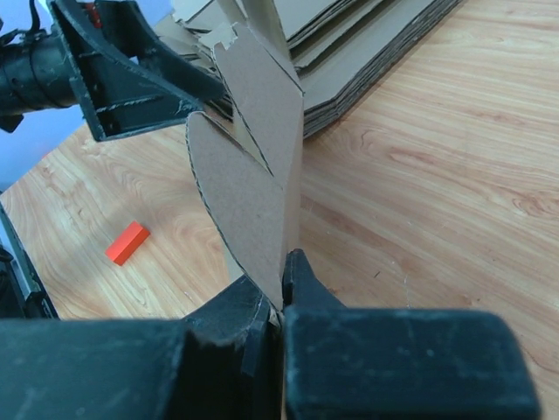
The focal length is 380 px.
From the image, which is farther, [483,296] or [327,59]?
[327,59]

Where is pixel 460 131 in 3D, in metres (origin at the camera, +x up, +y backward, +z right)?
(0.078, -0.362, 0.181)

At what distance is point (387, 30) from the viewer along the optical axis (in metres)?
0.448

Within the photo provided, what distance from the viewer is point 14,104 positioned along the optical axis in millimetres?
326

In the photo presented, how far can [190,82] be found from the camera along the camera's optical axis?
0.384m

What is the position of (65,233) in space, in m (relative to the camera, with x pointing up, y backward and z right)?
(-0.031, -0.524, -0.291)

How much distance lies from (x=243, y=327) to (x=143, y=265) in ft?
1.274

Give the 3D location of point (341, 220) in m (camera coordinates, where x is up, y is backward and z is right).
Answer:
(-0.010, -0.359, 0.061)

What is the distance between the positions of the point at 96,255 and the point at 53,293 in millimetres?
65

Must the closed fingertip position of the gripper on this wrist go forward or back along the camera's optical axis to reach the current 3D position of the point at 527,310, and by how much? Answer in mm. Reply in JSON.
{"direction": "forward", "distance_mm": 104}

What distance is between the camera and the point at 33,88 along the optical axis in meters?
0.315

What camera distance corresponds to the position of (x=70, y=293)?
1.477ft

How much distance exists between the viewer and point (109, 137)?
0.967 ft

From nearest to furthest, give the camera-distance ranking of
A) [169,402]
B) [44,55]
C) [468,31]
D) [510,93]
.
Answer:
[169,402]
[44,55]
[510,93]
[468,31]

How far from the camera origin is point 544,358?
0.235m

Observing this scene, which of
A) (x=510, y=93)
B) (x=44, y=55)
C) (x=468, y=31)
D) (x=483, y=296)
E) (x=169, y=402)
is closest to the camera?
(x=169, y=402)

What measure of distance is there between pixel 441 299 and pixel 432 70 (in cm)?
27.9

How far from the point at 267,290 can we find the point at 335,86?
0.377m

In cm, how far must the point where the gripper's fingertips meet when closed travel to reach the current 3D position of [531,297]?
21.3

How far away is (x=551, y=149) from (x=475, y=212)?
3.57 inches

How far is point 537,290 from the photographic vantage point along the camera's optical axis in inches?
10.17

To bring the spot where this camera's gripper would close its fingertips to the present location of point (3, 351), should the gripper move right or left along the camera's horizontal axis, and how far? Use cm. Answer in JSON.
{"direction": "left", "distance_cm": 2.6}

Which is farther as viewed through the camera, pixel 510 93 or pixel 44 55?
pixel 510 93

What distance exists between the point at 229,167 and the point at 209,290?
0.283m

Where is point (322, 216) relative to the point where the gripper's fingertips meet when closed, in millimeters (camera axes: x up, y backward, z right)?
(11, -221, 41)

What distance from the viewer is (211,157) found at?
108 millimetres

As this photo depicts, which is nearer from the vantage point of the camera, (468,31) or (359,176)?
(359,176)
